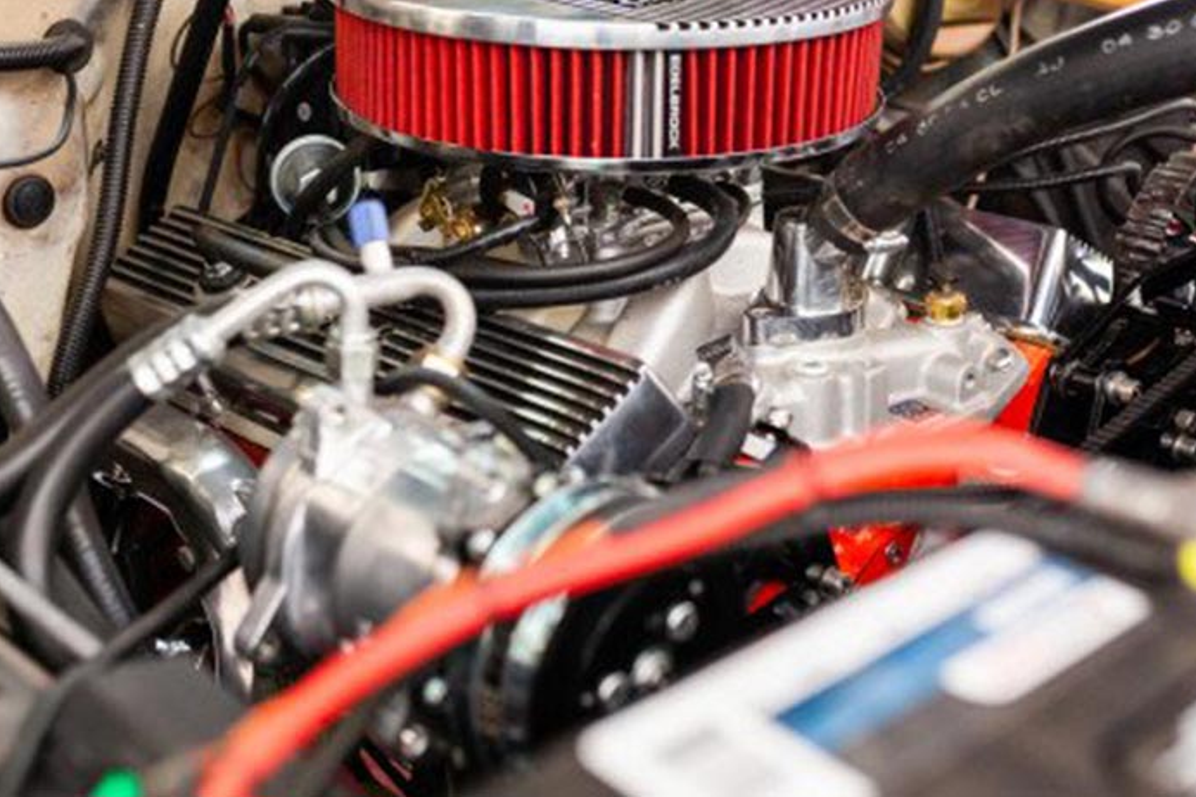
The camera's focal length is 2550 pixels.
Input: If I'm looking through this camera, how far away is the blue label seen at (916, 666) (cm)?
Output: Roughly 100.5 cm.
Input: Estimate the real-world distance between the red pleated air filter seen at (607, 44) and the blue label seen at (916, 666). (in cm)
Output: Roughly 51.9 cm.
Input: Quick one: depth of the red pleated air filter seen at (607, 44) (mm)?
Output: Roughly 1425 mm.
